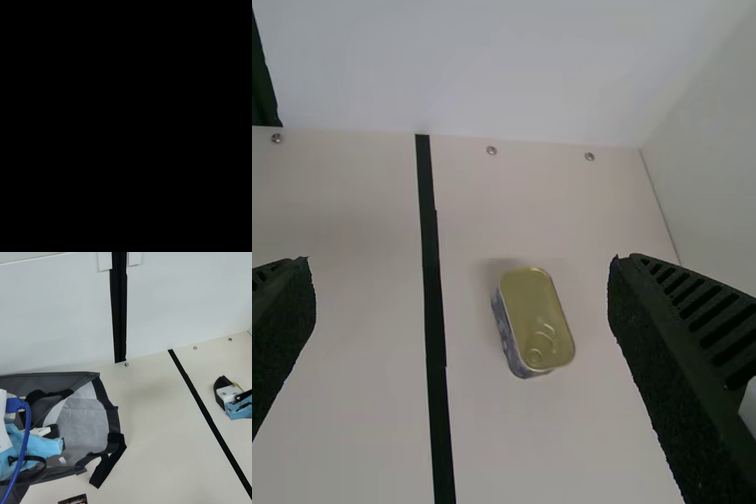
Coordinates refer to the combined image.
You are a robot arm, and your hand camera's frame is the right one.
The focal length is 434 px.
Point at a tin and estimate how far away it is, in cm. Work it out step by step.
Position in the image: (538, 315)
Endpoints: (513, 269), (547, 372)
Apparent span = √((547 - 513)² + (372 - 269)²) = 108 px
True span ≈ 10.2 cm
Distance from the camera = focal length · true span / apparent span = 434 · 10.2 / 108 = 41.0 cm
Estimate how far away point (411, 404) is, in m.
0.39
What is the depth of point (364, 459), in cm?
35.8
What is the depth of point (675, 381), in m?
0.08
